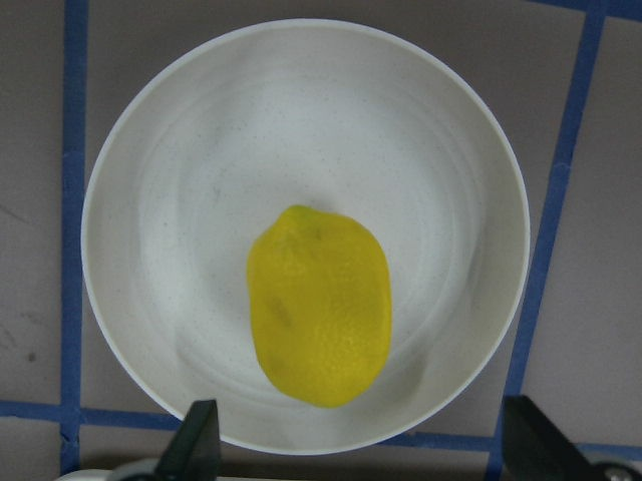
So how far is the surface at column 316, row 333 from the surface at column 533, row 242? Approx. 13.3 centimetres
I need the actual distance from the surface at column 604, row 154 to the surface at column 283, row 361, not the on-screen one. Approx. 18.7 centimetres
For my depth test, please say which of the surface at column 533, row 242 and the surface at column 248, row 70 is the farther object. The surface at column 533, row 242
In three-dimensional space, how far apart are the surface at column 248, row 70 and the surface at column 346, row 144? Approx. 5.4 centimetres
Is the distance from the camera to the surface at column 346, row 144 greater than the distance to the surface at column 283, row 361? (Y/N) Y
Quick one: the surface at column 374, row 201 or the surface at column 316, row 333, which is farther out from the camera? The surface at column 374, row 201
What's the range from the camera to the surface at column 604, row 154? Approx. 23.1 centimetres
